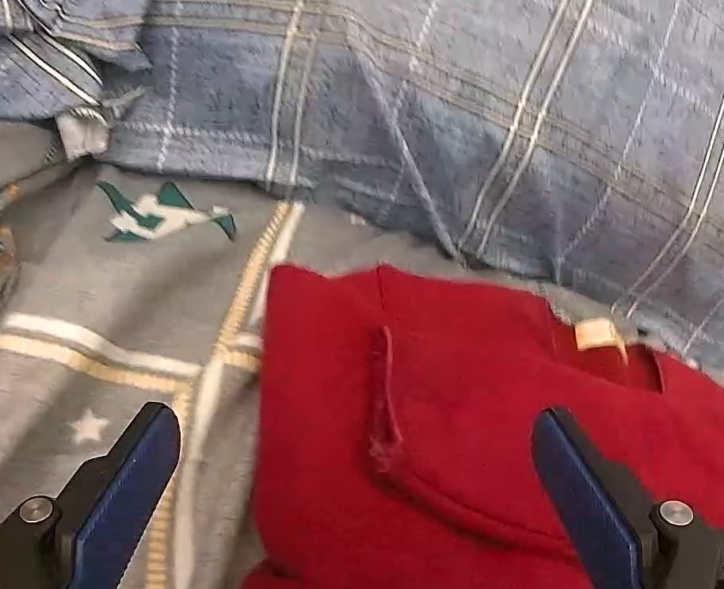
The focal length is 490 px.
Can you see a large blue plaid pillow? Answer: yes
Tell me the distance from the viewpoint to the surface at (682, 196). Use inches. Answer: 11.4 in
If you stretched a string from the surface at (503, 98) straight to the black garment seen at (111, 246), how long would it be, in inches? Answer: not in the image
